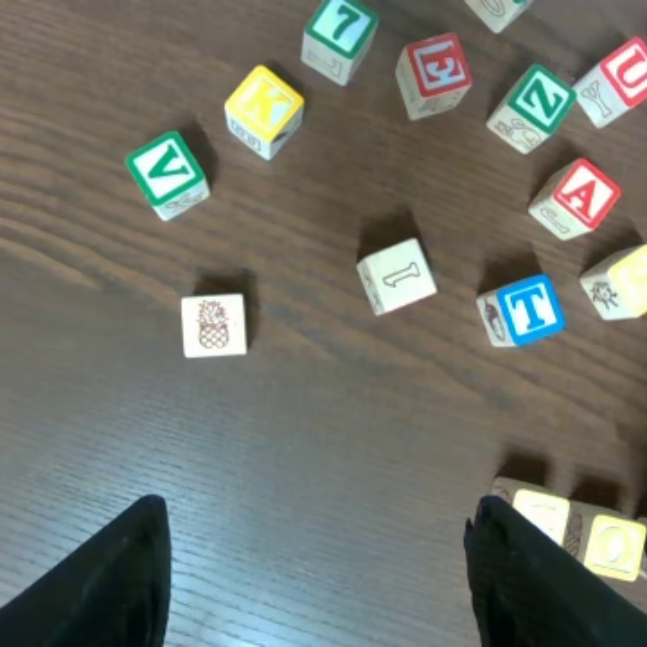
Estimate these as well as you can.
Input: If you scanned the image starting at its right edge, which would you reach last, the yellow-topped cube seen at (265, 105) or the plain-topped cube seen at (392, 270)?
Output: the yellow-topped cube
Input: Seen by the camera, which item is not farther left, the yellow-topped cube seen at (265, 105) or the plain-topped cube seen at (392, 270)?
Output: the plain-topped cube
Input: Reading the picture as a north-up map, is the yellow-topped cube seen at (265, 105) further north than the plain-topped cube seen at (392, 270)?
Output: yes
